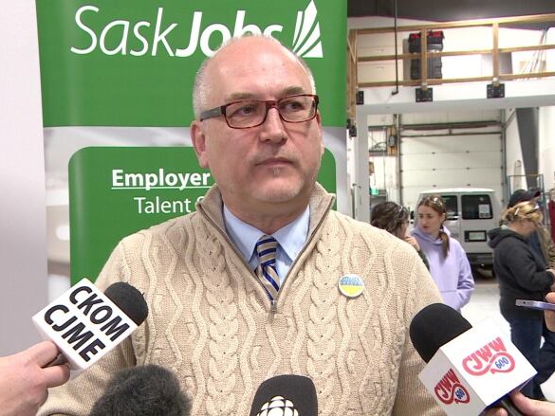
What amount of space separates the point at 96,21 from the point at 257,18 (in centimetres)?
55

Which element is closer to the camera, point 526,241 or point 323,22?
point 323,22

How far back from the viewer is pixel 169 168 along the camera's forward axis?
7.11 ft

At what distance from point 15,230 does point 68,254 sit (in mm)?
261

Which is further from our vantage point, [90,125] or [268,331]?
[90,125]

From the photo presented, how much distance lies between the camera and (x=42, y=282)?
2.25 m

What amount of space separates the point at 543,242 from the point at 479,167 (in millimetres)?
15257

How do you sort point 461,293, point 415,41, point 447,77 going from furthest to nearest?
point 447,77, point 415,41, point 461,293

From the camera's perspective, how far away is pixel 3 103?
2.15 meters

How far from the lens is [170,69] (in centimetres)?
212

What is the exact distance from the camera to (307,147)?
143 cm

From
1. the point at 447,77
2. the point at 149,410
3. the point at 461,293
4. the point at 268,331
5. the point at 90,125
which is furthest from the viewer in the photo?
the point at 447,77

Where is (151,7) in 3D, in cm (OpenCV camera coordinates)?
(-43, -69, 209)

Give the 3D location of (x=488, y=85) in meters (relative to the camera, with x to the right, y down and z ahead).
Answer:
(3.52, -2.05, 10.30)

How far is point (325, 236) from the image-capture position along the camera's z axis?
1476mm

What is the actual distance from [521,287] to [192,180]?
3.09 m

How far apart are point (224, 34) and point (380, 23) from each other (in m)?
11.3

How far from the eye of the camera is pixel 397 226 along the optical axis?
424cm

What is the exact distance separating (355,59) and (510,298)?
649 cm

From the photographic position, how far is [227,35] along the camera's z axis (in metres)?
2.13

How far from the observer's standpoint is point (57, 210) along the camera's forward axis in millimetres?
2094

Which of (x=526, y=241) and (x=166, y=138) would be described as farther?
(x=526, y=241)

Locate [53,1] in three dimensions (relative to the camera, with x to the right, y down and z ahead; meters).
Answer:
(-0.75, -0.69, 2.03)
